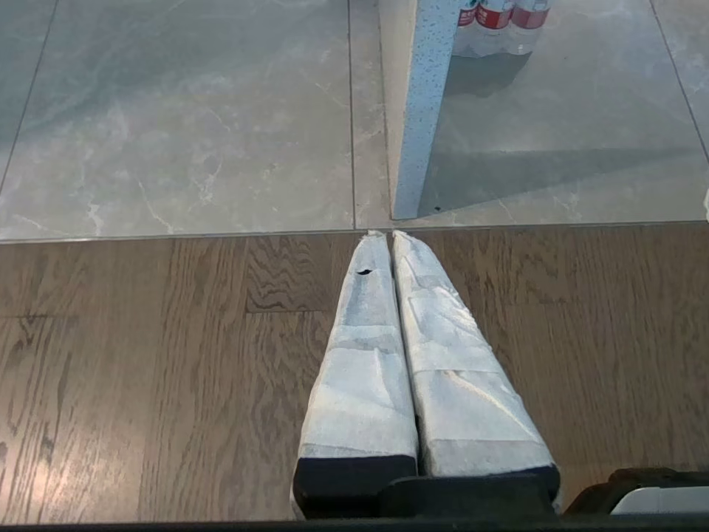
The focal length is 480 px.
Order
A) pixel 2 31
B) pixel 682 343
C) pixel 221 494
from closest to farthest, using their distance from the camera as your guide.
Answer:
pixel 221 494 < pixel 682 343 < pixel 2 31

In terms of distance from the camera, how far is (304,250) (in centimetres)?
76.6

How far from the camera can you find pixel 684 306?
72.8cm

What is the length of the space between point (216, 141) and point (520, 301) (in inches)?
22.83

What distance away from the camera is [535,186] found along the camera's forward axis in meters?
0.811

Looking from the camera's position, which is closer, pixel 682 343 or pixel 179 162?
pixel 682 343

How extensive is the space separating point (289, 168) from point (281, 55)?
26.4cm

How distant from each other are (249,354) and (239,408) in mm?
77

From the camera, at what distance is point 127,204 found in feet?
2.629

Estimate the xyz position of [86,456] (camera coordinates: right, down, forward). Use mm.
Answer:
(-368, 261, 646)

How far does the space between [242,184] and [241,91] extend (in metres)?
0.205

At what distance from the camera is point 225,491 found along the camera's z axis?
0.628 m

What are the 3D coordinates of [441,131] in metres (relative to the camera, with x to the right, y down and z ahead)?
(0.152, -0.236, 0.856)

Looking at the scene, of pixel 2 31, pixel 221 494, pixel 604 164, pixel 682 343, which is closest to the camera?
pixel 221 494

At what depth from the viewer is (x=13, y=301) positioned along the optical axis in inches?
28.88

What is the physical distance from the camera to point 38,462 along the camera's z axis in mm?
643

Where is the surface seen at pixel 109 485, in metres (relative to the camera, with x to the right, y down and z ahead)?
(-0.329, 0.295, 0.631)

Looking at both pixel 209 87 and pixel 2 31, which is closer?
pixel 209 87

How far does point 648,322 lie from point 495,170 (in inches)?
13.14

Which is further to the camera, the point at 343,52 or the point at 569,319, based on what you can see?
the point at 343,52

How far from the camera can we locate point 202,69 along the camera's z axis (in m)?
0.922

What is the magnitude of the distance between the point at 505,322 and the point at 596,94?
485mm

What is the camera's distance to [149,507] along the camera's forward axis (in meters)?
0.620
